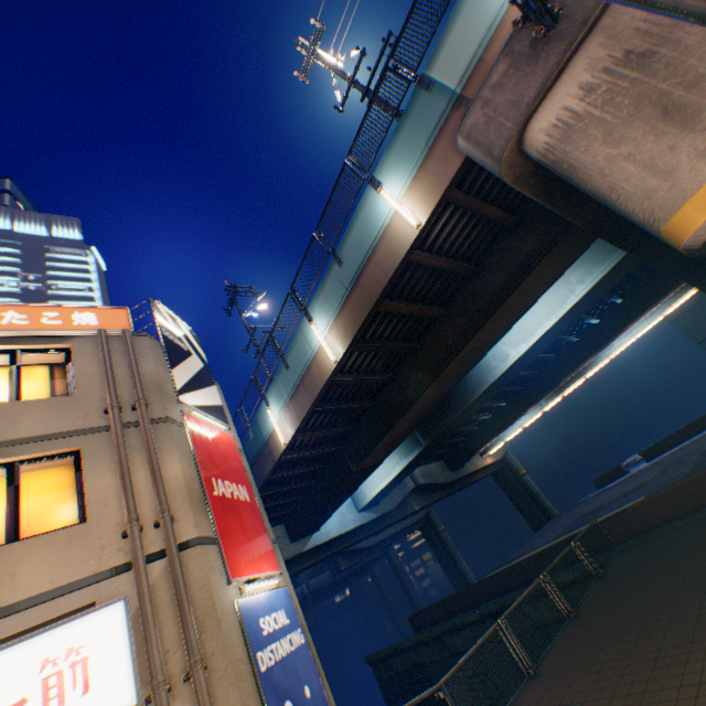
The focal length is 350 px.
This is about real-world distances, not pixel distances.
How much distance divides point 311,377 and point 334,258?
4338 millimetres

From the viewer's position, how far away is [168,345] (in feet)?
35.7

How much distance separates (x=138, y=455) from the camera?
25.5 ft

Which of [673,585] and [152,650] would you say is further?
[673,585]

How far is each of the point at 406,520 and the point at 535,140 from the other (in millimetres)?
45944

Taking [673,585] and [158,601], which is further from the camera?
[673,585]

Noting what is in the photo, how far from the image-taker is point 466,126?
693 centimetres

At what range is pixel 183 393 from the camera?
32.9 ft

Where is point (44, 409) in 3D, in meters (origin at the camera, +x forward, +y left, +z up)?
(7.55, 6.60, -1.22)

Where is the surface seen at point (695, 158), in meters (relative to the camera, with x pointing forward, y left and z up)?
(4.55, -4.41, 2.51)

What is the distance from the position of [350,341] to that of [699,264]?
18987mm

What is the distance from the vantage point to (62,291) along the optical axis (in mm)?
44094

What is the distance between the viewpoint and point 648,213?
16.4ft

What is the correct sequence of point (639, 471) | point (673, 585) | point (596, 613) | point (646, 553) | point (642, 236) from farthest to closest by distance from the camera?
1. point (639, 471)
2. point (646, 553)
3. point (642, 236)
4. point (596, 613)
5. point (673, 585)

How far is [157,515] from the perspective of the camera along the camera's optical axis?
23.3 feet

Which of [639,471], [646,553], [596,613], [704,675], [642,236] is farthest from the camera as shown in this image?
[639,471]

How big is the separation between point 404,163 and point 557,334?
11.6 m

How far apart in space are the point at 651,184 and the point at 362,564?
221 feet

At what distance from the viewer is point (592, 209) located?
7.83 metres

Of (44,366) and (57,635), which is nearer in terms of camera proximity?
(57,635)

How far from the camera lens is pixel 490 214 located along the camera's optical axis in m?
9.56

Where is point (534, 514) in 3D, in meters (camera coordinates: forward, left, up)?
(36.38, -18.70, -16.65)

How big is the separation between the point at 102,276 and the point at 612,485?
6328cm
